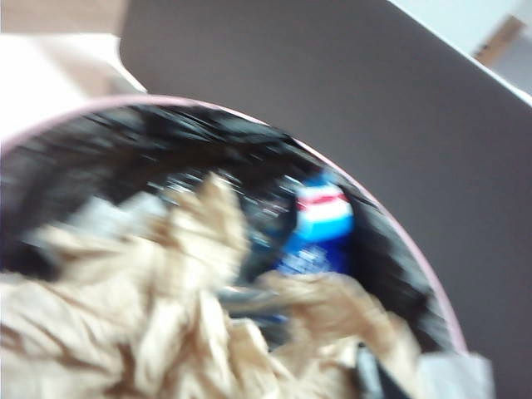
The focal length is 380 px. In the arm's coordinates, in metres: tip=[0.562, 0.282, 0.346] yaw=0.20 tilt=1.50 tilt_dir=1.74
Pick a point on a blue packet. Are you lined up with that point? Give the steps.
Blue packet: at (320, 225)
Spot straight below the gripper: (199, 393)
Gap right in the picture ≈ 0.056 m
Gap up in the picture ≈ 0.113 m
Picture right, in the arm's axes = (cos(yaw), sin(yaw)) = (cos(0.20), sin(0.20)) = (0.980, 0.199)
Picture up, in the arm's axes = (-sin(yaw), cos(yaw)) = (-0.199, 0.980)
Move = gap right × picture right + gap up × picture up = 0.056 × (0.980, 0.199) + 0.113 × (-0.199, 0.980) = (0.032, 0.122) m
New position = tip + move = (0.562, 0.282) + (0.032, 0.122) = (0.594, 0.404) m
Distance to move = √(0.032² + 0.122²) = 0.126 m
Lined up (within 0.02 m)? 0.126 ≥ 0.02, so no
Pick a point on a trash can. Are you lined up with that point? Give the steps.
Trash can: at (391, 233)
Spot straight below the gripper: (199, 393)
Gap right in the picture ≈ 0.107 m
Gap up in the picture ≈ 0.129 m
Picture right, in the arm's axes = (cos(yaw), sin(yaw)) = (cos(0.20), sin(0.20)) = (0.980, 0.199)
Picture up, in the arm's axes = (-sin(yaw), cos(yaw)) = (-0.199, 0.980)
Move = gap right × picture right + gap up × picture up = 0.107 × (0.980, 0.199) + 0.129 × (-0.199, 0.980) = (0.079, 0.148) m
New position = tip + move = (0.562, 0.282) + (0.079, 0.148) = (0.641, 0.430) m
Distance to move = √(0.079² + 0.148²) = 0.168 m
Lined up (within 0.02 m)? 0.168 ≥ 0.02, so no
